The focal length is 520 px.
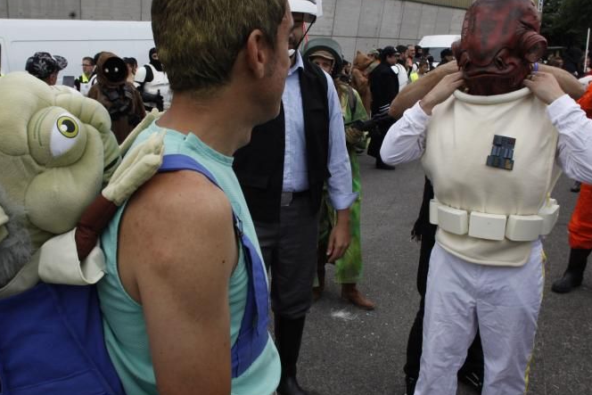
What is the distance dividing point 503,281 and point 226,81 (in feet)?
4.96

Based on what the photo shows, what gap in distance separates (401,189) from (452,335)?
16.7 feet

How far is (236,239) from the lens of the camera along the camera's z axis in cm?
92

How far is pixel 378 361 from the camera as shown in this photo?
3084mm

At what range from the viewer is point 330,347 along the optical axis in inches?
128

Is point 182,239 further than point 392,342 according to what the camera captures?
No

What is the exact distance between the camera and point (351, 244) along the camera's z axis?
12.3 ft

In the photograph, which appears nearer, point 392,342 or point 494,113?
point 494,113

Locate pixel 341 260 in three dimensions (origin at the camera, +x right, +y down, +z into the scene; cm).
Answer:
(32, 45, 370)

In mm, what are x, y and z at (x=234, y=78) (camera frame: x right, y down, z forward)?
(-117, -228, 973)

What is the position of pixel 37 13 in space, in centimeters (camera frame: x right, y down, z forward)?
(-610, -433, 1184)

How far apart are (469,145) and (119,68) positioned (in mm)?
3980

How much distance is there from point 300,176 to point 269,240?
34cm

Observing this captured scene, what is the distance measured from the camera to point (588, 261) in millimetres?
4704

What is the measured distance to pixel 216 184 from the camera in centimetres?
91

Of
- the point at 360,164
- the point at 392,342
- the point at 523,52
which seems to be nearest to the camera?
the point at 523,52

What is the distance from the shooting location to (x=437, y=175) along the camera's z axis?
2074 mm

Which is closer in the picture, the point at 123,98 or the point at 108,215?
the point at 108,215

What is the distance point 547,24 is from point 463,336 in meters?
45.4

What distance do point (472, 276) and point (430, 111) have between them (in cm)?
68

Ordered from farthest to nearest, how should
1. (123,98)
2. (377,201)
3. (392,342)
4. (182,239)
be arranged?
(377,201) → (123,98) → (392,342) → (182,239)

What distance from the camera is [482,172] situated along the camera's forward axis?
1941 mm

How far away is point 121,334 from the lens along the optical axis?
951 millimetres
